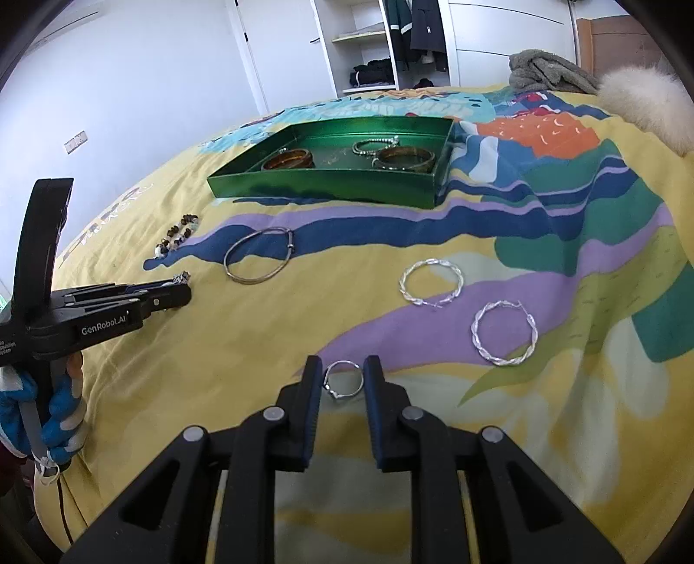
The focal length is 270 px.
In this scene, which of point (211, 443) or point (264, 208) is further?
point (264, 208)

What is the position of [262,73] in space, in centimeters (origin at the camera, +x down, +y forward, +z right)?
(-206.6, 179.6, -76.7)

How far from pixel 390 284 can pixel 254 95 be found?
9.233ft

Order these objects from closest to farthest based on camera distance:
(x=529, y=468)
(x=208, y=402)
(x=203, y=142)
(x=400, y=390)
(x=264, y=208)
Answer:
(x=529, y=468) → (x=400, y=390) → (x=208, y=402) → (x=264, y=208) → (x=203, y=142)

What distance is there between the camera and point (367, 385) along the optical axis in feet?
0.31

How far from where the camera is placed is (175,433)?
117 mm

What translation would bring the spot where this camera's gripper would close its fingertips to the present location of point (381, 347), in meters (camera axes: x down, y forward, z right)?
(-0.008, 0.006, 0.019)

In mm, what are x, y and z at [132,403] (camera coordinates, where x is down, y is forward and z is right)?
(83, 139, -158)

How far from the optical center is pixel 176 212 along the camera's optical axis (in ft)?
1.15

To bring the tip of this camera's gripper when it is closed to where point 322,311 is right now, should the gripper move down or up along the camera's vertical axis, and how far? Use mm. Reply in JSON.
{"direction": "up", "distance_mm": 25}

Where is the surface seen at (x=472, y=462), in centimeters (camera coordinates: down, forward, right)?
(4.9, 5.8, 3.7)

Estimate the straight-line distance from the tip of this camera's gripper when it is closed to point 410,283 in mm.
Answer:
66

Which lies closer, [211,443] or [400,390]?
[211,443]

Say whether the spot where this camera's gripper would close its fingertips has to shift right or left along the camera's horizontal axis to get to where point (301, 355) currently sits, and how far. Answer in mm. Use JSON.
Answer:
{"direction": "left", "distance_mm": 24}

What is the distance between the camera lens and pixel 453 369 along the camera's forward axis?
0.381 feet

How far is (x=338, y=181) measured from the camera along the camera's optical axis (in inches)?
9.36

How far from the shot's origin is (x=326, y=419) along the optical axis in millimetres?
113

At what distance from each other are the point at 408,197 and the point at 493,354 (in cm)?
15.3

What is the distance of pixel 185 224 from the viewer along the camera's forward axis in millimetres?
310

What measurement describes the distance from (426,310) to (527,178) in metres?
0.18

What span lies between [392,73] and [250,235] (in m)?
1.63

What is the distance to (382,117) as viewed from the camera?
0.36 meters

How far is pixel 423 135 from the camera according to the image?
1.128ft

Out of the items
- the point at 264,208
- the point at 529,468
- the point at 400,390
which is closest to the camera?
the point at 529,468

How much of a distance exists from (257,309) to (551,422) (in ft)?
0.60

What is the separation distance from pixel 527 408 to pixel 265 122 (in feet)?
3.08

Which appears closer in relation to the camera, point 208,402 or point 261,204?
point 208,402
